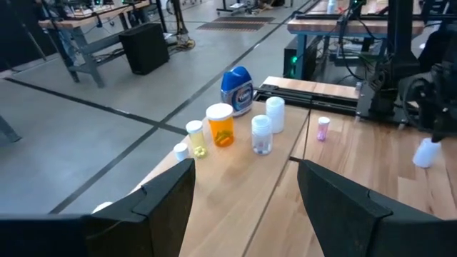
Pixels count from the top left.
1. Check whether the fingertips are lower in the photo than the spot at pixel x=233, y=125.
yes
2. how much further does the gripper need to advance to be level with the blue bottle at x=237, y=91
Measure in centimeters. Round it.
36 cm
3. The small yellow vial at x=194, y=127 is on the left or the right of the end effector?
left
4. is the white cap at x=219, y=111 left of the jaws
yes
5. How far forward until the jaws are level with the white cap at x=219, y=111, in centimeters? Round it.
28 cm
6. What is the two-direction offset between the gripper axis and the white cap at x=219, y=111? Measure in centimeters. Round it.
3 cm left; 5 cm down
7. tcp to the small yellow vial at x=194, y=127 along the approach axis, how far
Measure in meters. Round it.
0.25 m
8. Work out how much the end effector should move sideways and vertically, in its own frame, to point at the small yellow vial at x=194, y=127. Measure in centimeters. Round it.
7 cm left; 7 cm down
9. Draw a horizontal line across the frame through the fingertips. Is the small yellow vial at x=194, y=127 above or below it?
above
